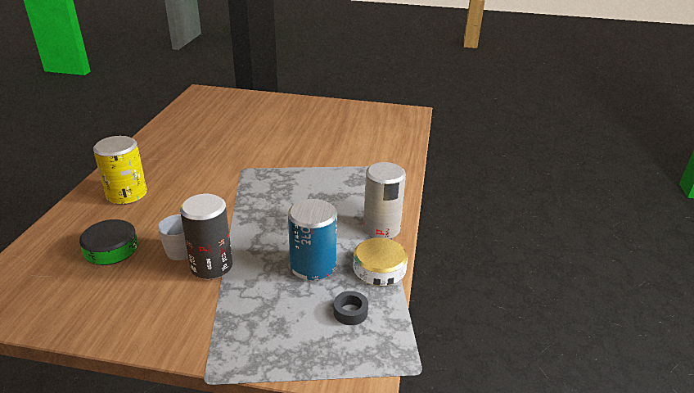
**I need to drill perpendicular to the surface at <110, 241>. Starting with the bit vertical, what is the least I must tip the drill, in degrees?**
1

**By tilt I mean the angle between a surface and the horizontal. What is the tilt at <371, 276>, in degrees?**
90

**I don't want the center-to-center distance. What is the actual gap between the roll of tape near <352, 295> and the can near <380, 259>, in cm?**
3.9

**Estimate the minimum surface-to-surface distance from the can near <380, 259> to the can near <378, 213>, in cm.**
3.1

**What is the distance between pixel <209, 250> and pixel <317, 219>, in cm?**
16.9

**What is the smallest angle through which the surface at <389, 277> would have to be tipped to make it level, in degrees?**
90

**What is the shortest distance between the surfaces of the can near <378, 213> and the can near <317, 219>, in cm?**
8.5

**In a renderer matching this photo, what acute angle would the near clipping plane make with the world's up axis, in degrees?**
33

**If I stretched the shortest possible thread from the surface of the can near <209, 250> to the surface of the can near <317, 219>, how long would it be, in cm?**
9.2

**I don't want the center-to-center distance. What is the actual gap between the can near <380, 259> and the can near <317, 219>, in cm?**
2.8

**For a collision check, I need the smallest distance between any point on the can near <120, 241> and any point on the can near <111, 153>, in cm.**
8.8

